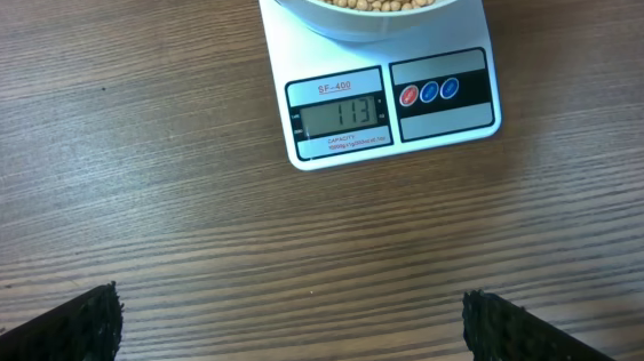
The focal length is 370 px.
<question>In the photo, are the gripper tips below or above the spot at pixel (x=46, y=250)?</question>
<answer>Below</answer>
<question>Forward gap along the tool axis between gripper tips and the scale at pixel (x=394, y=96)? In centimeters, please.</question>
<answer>18.5 cm</answer>
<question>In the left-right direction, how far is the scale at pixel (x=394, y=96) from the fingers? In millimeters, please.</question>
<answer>Right: 64 mm</answer>
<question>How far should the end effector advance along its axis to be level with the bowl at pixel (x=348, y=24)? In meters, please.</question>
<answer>0.135 m</answer>
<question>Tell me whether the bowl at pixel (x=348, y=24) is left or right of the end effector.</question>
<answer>Right</answer>
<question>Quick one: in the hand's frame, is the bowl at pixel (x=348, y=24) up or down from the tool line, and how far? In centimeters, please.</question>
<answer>Up: 5.9 cm</answer>
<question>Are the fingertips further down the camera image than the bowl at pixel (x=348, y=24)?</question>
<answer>Yes</answer>
